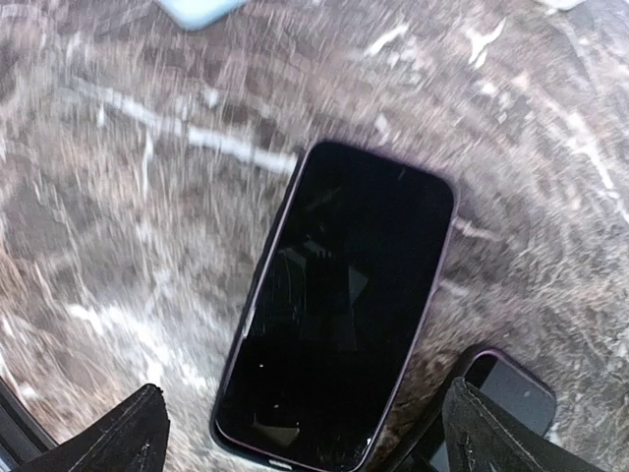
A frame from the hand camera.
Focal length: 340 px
Query: What horizontal-and-vertical displacement aligns the gripper with the phone at (339, 306)?
Result: 1.3 centimetres to the right, then 0.3 centimetres up.
Query: The phone at (339, 306) — depth?
a. 13.6 centimetres
b. 6.2 centimetres
c. 2.8 centimetres
Result: a.
